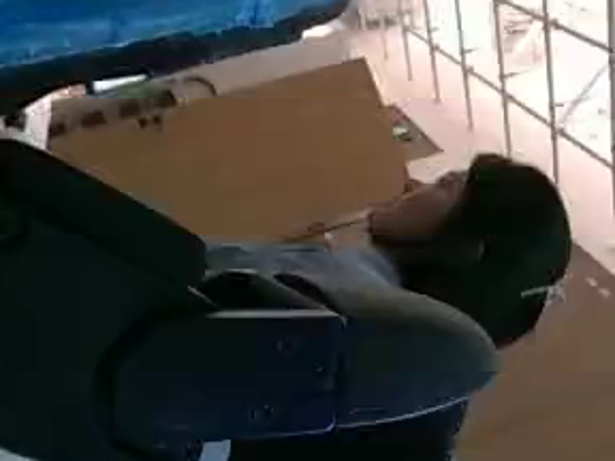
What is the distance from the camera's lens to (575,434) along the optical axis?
222.4 centimetres

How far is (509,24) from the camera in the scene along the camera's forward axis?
148.24 inches

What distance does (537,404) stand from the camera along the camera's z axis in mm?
2327

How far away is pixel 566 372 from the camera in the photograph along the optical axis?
7.893ft

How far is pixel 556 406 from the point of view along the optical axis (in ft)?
7.574
